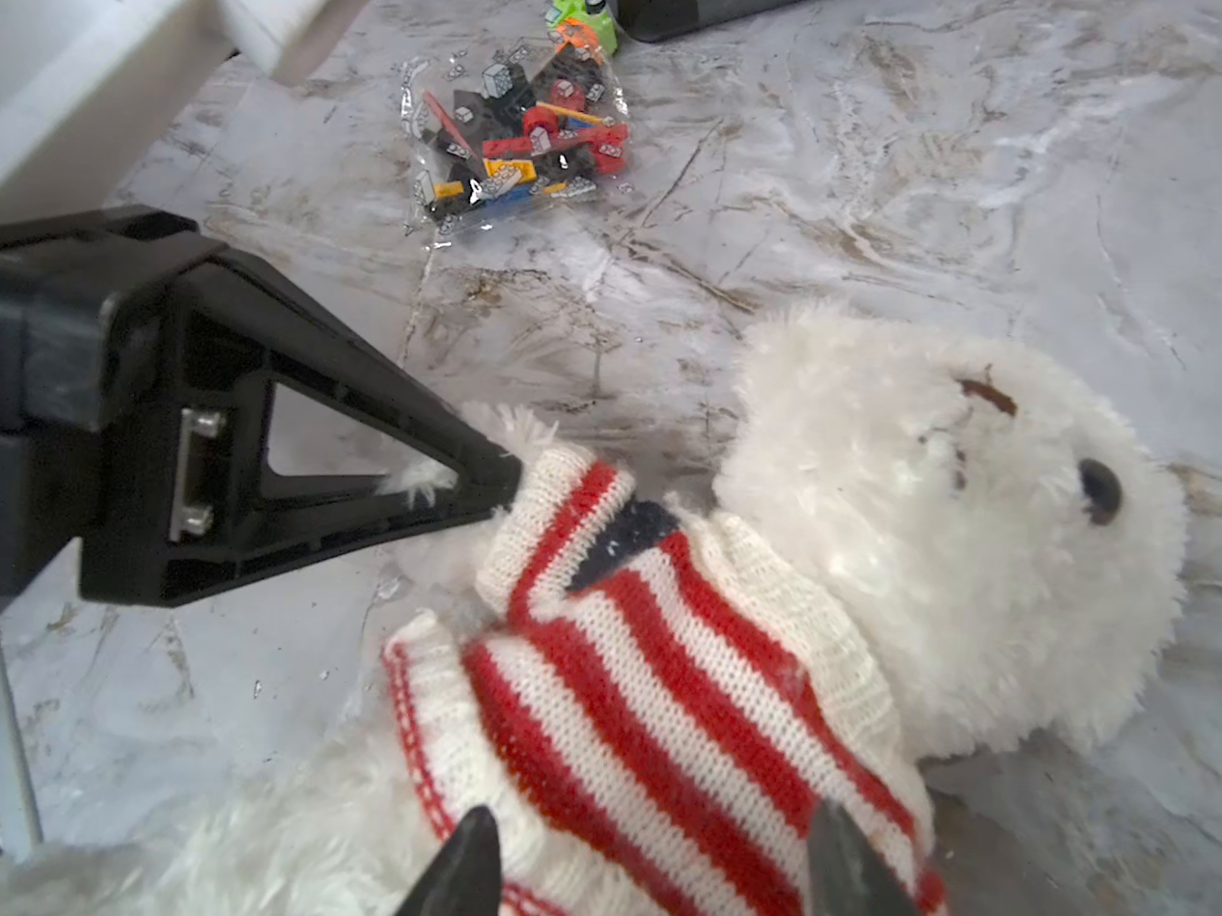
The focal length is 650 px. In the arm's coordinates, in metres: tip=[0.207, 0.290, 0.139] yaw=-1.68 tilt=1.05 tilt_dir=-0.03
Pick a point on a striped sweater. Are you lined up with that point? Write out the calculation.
Striped sweater: at (659, 712)
Going straight down, the gripper lands at: (673, 858)
Offset right in the picture ≈ -0.002 m
Offset up in the picture ≈ 0.024 m
Picture right, in the arm's axes = (cos(yaw), sin(yaw)) = (cos(-1.68), sin(-1.68)) = (-0.109, -0.994)
Picture up, in the arm's axes = (-sin(yaw), cos(yaw)) = (0.994, -0.109)
Move = offset right · picture right + offset up · picture up = -0.002 · (-0.109, -0.994) + 0.024 · (0.994, -0.109) = (0.024, -0.001) m
New position = tip + move = (0.207, 0.290) + (0.024, -0.001) = (0.231, 0.289) m
Length of the move = √(0.024² + (-0.001)²) = 0.024 m
Lined up (within 0.02 m)? 0.024 ≥ 0.02, so no
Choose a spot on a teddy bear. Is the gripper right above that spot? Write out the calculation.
Teddy bear: at (916, 596)
Going straight down, the gripper lands at: (673, 858)
Offset right in the picture ≈ 0.057 m
Offset up in the picture ≈ 0.048 m
Picture right, in the arm's axes = (cos(yaw), sin(yaw)) = (cos(-1.68), sin(-1.68)) = (-0.109, -0.994)
Picture up, in the arm's axes = (-sin(yaw), cos(yaw)) = (0.994, -0.109)
Move = offset right · picture right + offset up · picture up = 0.057 · (-0.109, -0.994) + 0.048 · (0.994, -0.109) = (0.041, -0.062) m
New position = tip + move = (0.207, 0.290) + (0.041, -0.062) = (0.248, 0.228) m
Length of the move = √(0.041² + (-0.062)²) = 0.074 m
Lined up (within 0.02 m)? 0.074 ≥ 0.02, so no
